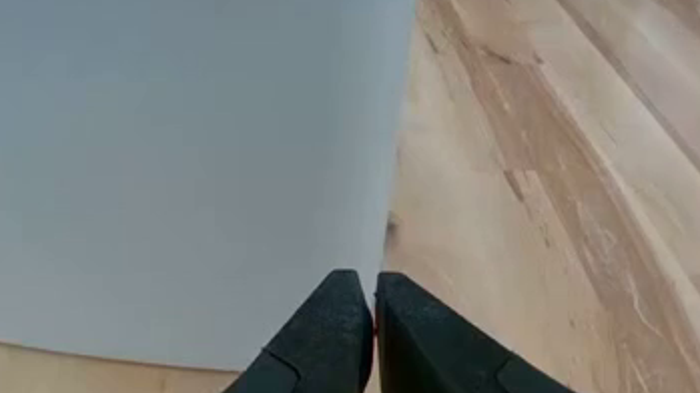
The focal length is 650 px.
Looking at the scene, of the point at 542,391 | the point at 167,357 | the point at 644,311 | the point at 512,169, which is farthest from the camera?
the point at 512,169

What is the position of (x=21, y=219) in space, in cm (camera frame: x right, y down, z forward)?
(-10.5, 0.7, 20.1)

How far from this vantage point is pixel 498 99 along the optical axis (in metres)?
0.419

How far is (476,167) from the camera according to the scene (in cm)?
36.0

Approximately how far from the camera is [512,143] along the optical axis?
37.9cm

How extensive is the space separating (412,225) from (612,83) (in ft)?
0.679

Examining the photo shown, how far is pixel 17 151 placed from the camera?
0.595ft

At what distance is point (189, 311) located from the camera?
0.732 ft

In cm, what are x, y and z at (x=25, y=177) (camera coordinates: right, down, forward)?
(-9.7, -0.6, 18.9)

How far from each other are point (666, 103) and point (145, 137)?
13.97 inches

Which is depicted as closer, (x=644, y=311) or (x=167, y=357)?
(x=167, y=357)

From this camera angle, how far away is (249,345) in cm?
23.3

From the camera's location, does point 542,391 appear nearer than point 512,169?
Yes

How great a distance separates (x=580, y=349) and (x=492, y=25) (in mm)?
318

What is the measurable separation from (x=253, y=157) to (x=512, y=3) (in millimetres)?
432

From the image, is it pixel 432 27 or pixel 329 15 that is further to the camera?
pixel 432 27

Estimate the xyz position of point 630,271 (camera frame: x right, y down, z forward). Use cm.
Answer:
(12.6, 3.4, 29.8)

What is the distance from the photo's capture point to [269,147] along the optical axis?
0.565ft

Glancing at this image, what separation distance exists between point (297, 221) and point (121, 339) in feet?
0.322

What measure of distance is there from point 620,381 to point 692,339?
4.1cm

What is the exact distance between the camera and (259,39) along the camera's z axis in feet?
0.498

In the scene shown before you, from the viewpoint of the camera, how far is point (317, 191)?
18.1 centimetres

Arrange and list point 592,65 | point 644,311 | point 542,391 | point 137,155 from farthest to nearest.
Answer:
1. point 592,65
2. point 644,311
3. point 137,155
4. point 542,391
